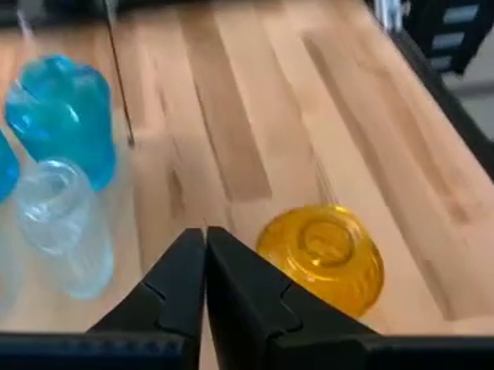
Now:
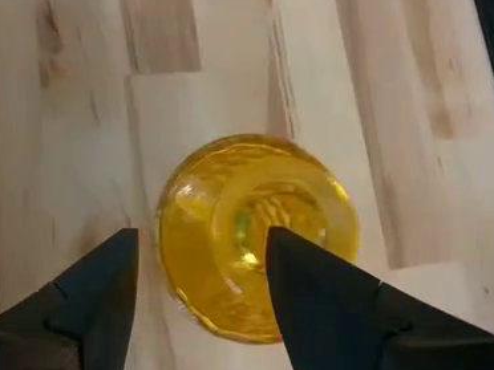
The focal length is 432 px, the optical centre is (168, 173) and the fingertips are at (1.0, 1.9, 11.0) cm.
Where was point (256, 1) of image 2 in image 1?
[304, 154]
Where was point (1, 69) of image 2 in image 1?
[148, 210]
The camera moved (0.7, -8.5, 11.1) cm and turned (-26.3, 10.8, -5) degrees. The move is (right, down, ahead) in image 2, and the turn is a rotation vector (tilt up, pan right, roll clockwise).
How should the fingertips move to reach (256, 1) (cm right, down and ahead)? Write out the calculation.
Match in image 1: (304, 154)
Lens distortion: small
Without the rotation = (304, 154) rotated by (26.3, -10.8, 5) degrees = (239, -49)
Parallax in y = -49 - 1 = -50 px
Pixels from centre = -49 - 173 = -222 px
Depth = (focal length · move down - pixels from centre · move ahead) / parallax = (432 · (-8.5) - (-222) · 11.1) / (-50) = (-3672 - (-2464.2)) / (-50) = -1207.8 / (-50) = 24.2 cm
Right of the camera = (x - centre x) · depth / focal length = (256 - 168) · 24.2 / 432 = 4.9 cm
Down from the camera = (y - centre y) · depth / focal length = (1 - 173) · 24.2 / 432 = -9.6 cm
Offset = (right, down, depth) - fingertips = (4.9, -9.6, 24.2) - (1.0, 1.9, 11.0) = (3.9, -11.5, 13.2) cm
Between the fingers? no
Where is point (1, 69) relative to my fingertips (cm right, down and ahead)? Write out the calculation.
Match in image 1: (148, 210)
Lens distortion: small
Without the rotation = (148, 210) rotated by (26.3, -10.8, 5) degrees = (65, -5)
Parallax in y = -5 - 69 = -74 px
Pixels from centre = -5 - 173 = -178 px
Depth = (focal length · move down - pixels from centre · move ahead) / parallax = (432 · (-8.5) - (-178) · 11.1) / (-74) = (-3672 - (-1975.8)) / (-74) = -1696.2 / (-74) = 22.9 cm
Right of the camera = (x - centre x) · depth / focal length = (1 - 168) · 22.9 / 432 = -8.9 cm
Down from the camera = (y - centre y) · depth / focal length = (69 - 173) · 22.9 / 432 = -5.5 cm
Offset = (right, down, depth) - fingertips = (-8.9, -5.5, 22.9) - (1.0, 1.9, 11.0) = (-9.9, -7.4, 11.9) cm
Between the fingers? no
